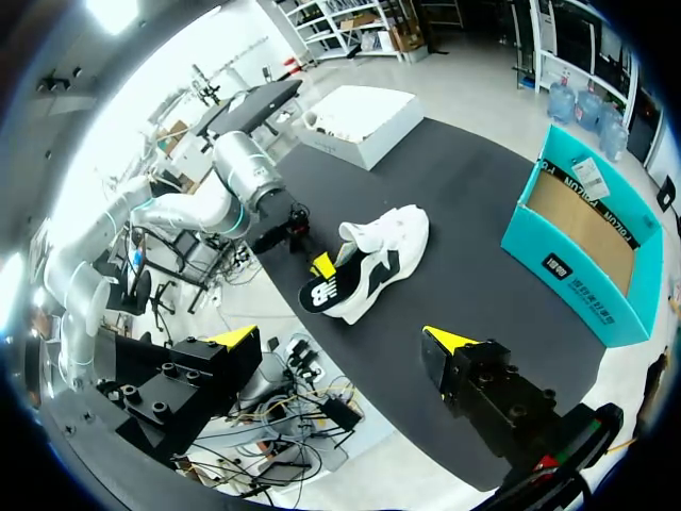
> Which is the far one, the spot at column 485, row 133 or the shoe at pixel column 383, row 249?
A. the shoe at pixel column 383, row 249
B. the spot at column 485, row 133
B
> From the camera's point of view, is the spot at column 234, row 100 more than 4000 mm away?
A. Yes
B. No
B
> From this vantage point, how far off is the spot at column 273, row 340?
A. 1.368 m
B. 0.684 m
A
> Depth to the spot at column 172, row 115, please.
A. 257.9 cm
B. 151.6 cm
A
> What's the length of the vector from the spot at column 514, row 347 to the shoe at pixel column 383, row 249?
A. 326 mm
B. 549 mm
A
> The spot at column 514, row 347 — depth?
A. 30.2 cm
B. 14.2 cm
A
